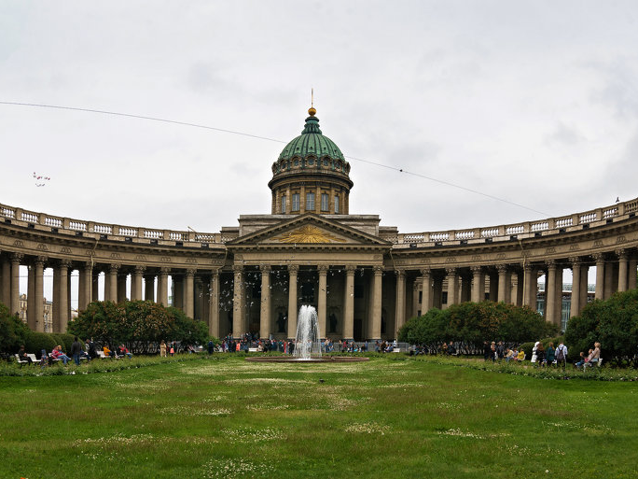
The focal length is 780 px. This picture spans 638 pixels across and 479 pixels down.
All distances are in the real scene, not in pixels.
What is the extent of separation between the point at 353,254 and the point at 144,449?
63093 millimetres

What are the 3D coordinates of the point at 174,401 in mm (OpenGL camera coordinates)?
(-4126, -4646, -22268)

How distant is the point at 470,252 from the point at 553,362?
3719cm

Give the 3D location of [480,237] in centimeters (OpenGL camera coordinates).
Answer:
(1568, 18, -7600)

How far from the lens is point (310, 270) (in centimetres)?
7850

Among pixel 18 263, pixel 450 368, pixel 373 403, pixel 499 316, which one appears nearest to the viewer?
pixel 373 403

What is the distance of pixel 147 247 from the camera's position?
75569 mm

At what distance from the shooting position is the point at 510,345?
58284mm

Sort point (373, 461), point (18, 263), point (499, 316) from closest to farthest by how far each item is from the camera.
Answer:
point (373, 461), point (499, 316), point (18, 263)

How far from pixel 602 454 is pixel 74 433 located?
10.5 meters

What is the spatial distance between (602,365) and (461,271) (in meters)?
40.8

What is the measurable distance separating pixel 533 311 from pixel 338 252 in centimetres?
2369

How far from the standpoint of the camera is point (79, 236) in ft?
231

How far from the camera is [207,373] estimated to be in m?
35.3

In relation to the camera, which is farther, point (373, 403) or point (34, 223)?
point (34, 223)

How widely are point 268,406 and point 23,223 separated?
2008 inches

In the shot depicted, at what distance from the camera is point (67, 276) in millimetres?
70635

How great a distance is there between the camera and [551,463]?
534 inches

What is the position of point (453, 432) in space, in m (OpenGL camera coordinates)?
(2.87, -4.12, -16.71)

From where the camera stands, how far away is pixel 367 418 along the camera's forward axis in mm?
18823

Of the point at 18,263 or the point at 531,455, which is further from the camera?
the point at 18,263

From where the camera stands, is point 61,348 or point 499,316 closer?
point 61,348

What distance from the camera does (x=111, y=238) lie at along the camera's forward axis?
7407 centimetres
